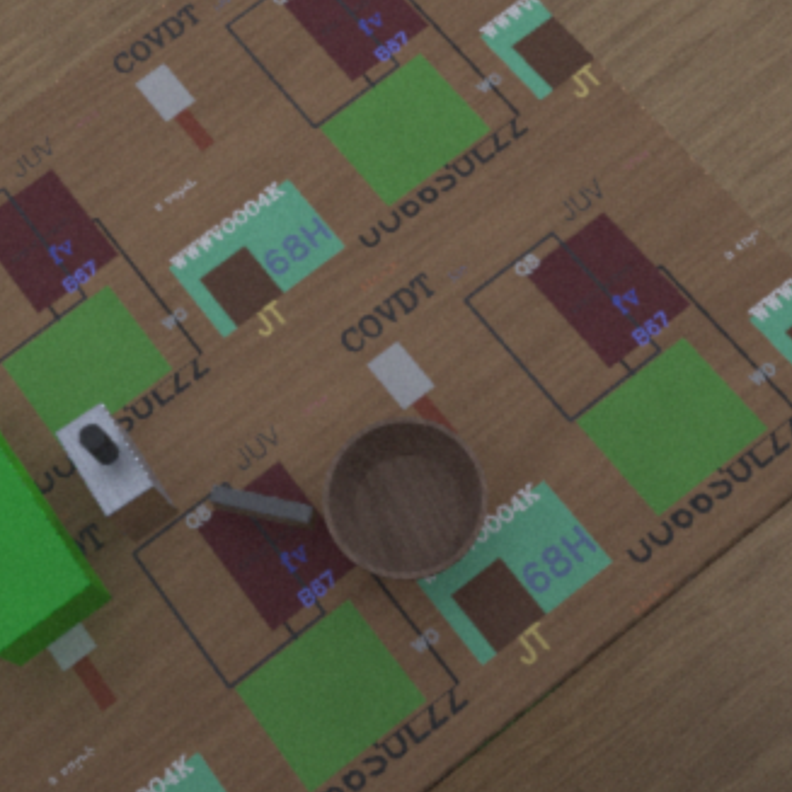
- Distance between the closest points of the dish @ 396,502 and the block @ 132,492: 0.09 m
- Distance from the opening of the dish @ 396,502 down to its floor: 0.04 m
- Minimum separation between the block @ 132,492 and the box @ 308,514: 0.02 m
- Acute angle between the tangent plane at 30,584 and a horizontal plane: 0°
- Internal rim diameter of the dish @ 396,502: 0.09 m
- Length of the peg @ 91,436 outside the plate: 0.04 m
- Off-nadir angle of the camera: 17°
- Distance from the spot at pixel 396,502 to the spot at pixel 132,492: 0.17 m
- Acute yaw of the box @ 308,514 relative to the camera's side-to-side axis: 13°
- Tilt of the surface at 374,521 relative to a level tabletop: 0°
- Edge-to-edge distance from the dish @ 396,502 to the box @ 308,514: 0.01 m
